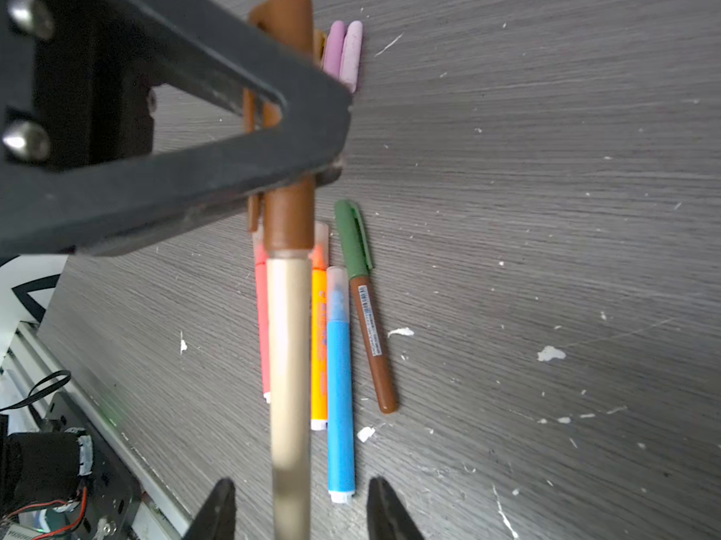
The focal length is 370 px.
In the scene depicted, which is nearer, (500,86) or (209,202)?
(209,202)

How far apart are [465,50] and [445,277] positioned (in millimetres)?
151

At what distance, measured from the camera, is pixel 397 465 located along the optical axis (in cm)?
20.4

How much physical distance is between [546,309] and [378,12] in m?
0.262

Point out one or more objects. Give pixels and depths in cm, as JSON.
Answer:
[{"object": "tan pen", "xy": [290, 381], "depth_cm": 8.8}, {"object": "green cap", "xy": [352, 234], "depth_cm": 24.9}, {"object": "brown pen", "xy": [375, 348], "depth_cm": 21.8}]

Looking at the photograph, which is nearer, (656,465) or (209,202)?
(209,202)

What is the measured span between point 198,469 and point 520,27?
0.363 meters

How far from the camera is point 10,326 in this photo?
48.1 cm

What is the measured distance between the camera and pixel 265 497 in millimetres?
231

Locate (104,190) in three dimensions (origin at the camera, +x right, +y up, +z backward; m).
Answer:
(-0.050, 0.015, -0.065)

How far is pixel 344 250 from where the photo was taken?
0.812 feet

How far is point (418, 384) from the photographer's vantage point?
0.696 ft

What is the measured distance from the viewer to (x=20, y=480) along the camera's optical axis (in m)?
0.255

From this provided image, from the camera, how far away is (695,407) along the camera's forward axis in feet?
0.543

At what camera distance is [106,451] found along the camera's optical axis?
0.303 m

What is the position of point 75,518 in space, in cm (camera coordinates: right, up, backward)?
(-25.6, -21.1, -28.5)

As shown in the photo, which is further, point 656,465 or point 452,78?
point 452,78

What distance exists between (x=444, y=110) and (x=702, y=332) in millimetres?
173
